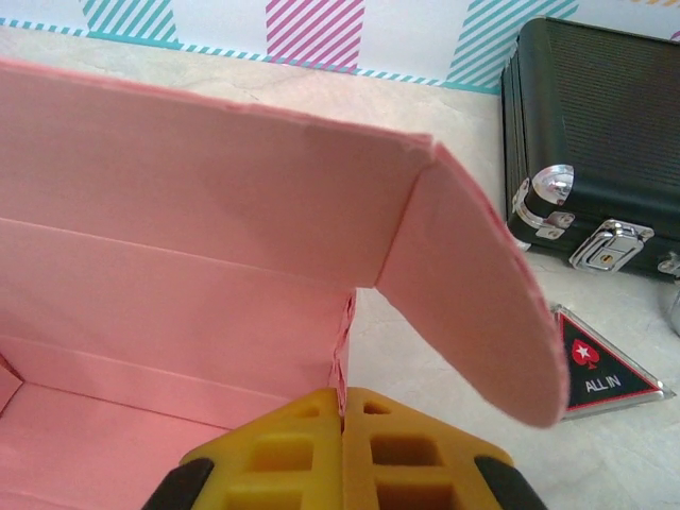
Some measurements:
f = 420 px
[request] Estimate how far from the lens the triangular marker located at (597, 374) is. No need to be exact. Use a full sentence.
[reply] The scene depth at the triangular marker located at (597, 374) is 216 mm.
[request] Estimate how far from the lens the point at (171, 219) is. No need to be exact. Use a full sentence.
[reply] The scene depth at the point at (171, 219) is 82 mm.
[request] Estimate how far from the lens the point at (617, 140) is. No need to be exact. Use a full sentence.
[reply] The scene depth at the point at (617, 140) is 239 mm.
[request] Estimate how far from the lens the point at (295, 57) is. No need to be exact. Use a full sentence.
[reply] The scene depth at the point at (295, 57) is 398 mm.
